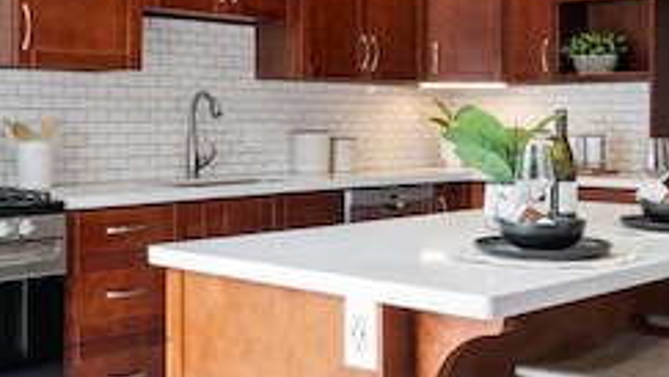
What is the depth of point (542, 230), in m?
2.107
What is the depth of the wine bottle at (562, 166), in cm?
235.8
